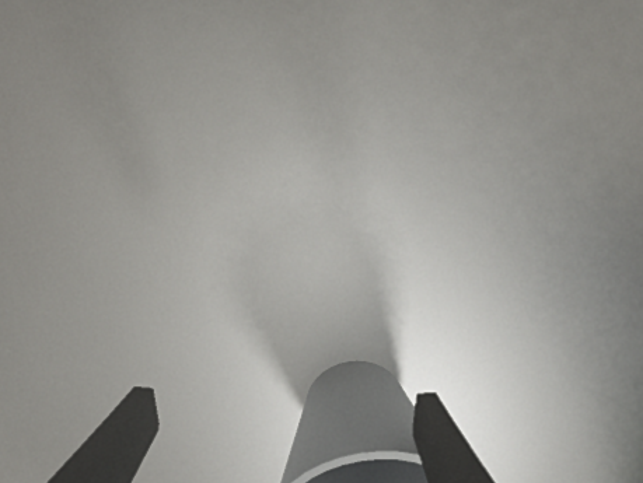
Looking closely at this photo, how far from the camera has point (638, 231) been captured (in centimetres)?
20.5

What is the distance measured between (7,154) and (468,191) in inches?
9.08

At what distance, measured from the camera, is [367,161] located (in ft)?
0.65

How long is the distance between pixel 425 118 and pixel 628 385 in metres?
0.20

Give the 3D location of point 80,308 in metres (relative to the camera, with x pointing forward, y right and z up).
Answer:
(0.210, -0.123, -0.034)

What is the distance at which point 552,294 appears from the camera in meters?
0.21

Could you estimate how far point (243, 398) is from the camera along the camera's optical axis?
0.22m

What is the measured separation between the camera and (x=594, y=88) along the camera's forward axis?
0.19m

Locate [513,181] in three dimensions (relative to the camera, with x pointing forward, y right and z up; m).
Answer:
(0.200, 0.090, 0.028)

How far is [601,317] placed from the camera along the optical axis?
0.699ft

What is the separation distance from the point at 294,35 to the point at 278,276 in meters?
0.11

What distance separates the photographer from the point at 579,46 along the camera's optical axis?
18.8 cm

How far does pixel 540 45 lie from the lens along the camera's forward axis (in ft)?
0.62

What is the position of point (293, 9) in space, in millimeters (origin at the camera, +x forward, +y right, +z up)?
(186, -13, 104)

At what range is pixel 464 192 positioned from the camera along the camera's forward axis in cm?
20.1
